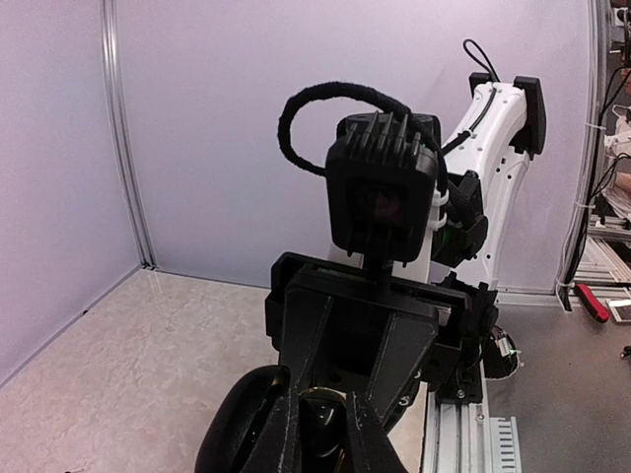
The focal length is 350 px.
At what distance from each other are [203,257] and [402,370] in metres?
0.783

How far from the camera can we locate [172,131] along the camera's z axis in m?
0.715

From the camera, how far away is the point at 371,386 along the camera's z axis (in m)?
0.118

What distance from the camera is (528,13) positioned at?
436 millimetres

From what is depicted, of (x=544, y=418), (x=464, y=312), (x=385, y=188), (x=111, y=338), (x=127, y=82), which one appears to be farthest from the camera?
(x=127, y=82)

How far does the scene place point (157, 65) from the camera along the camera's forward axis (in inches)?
25.80

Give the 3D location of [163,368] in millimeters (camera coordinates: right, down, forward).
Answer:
(-256, 218, 515)

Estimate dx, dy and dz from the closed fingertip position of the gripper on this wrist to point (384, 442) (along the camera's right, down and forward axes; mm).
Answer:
(14, -5, -27)

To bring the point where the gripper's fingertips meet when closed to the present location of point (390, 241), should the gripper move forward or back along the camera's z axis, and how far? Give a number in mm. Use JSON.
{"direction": "forward", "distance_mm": 31}

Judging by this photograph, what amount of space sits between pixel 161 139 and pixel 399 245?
0.756 meters

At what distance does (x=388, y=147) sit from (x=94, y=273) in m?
0.834

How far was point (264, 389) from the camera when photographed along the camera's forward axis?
0.330 feet

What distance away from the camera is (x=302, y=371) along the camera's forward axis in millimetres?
124

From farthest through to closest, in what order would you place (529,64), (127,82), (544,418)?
(127,82) → (529,64) → (544,418)

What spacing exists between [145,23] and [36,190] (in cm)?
43.4

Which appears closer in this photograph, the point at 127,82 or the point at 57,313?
the point at 57,313

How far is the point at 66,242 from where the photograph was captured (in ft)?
2.070

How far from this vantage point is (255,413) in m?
0.094

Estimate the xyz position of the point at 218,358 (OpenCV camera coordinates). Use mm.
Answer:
(-163, 201, 540)

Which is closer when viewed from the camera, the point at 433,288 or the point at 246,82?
the point at 433,288

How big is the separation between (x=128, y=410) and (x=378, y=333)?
18.49 inches

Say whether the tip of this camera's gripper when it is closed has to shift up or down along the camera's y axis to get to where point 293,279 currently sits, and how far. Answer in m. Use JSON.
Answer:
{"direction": "up", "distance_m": 0.031}

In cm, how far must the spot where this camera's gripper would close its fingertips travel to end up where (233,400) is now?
2.7

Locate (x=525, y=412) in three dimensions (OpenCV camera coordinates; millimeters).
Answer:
(295, 247, 387)

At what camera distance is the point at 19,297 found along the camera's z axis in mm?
507

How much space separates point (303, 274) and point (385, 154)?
7.9cm

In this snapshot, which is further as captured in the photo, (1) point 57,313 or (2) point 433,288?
(1) point 57,313
